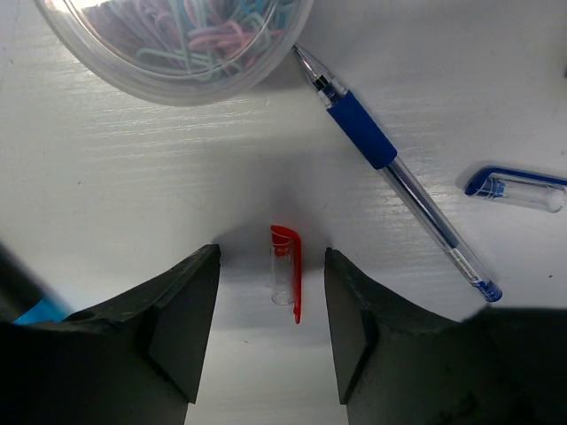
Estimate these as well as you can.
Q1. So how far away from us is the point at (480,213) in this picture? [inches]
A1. About 5.6 in from the camera.

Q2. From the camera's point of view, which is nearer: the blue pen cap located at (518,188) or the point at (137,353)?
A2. I'd say the point at (137,353).

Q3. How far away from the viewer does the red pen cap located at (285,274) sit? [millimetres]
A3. Looks like 153 mm.

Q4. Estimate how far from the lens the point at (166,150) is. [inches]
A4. 5.2 in, roughly.

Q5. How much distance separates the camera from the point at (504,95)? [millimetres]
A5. About 123 mm.

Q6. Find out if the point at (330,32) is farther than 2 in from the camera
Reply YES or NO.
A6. YES.

